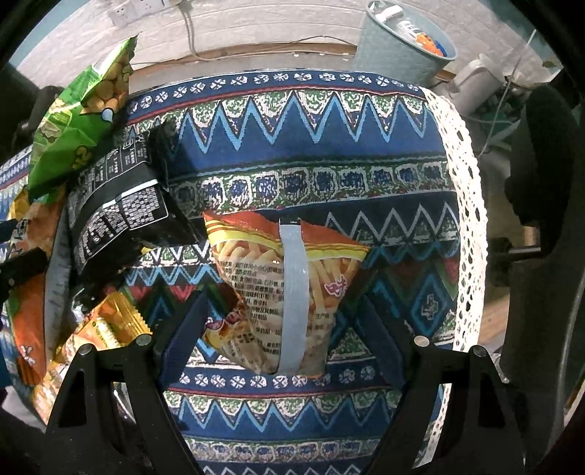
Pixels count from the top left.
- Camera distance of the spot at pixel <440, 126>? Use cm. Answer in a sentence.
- From the viewpoint of this photo, the spot at pixel <440, 126> is 11.9 centimeters away.
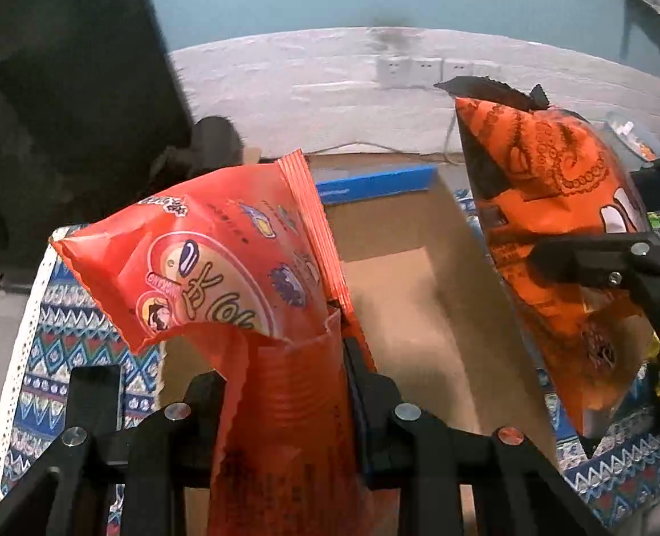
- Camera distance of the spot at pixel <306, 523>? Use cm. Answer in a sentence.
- From the viewpoint of this photo, the spot at pixel <306, 523> is 7.1 centimeters away.
